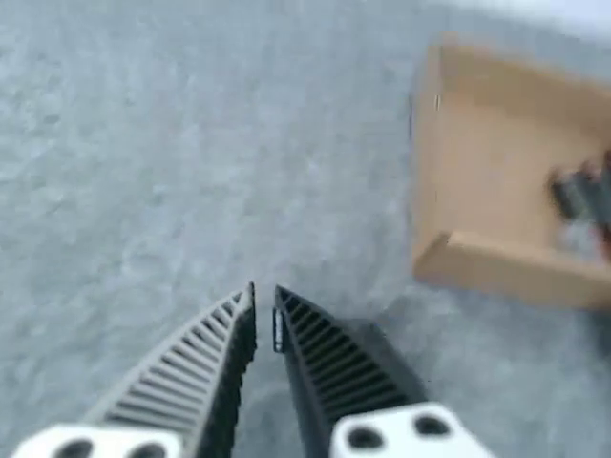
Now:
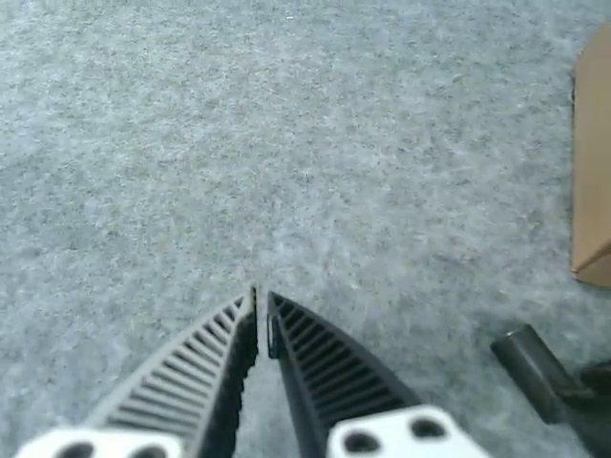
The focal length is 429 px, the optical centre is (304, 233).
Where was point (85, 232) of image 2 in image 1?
out of view
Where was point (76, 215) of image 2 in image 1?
out of view
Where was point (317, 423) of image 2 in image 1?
on the gripper
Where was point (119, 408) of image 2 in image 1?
on the gripper
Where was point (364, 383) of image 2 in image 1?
on the gripper
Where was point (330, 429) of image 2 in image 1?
on the gripper
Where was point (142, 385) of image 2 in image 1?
on the gripper
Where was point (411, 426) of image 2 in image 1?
on the gripper
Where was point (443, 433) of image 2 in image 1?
on the gripper
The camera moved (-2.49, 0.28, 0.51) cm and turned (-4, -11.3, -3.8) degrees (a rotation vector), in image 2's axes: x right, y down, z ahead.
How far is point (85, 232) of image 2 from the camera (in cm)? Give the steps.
In image 1: out of view, so can't triangulate
Depth by eye ≈ 17.7 cm
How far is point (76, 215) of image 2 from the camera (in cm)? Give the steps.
In image 1: out of view, so can't triangulate
Depth by eye ≈ 18.0 cm
